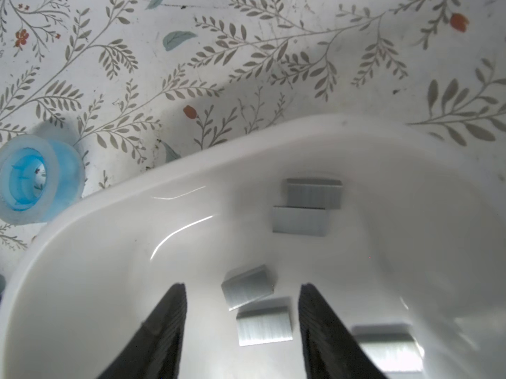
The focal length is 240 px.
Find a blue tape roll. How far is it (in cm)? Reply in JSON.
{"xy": [35, 177], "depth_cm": 15.7}
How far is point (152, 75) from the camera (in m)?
0.156
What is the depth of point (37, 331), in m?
0.090
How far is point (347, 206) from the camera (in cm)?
12.2
